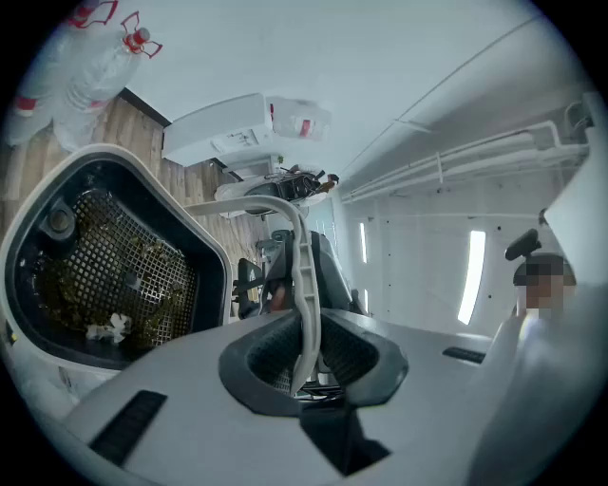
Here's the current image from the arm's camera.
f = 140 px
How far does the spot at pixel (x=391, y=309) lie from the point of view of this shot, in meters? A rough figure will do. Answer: 3.80
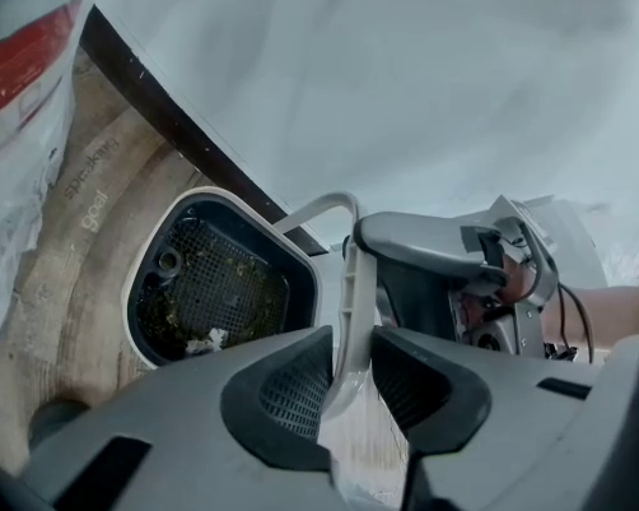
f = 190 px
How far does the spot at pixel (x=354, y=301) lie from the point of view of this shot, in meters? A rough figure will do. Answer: 0.10
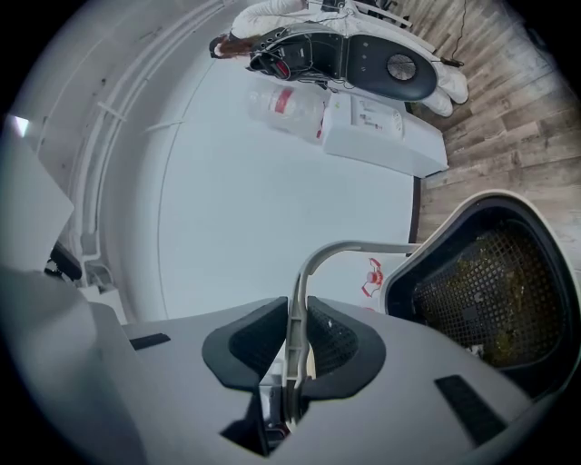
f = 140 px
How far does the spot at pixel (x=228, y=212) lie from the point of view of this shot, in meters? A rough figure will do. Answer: 0.86
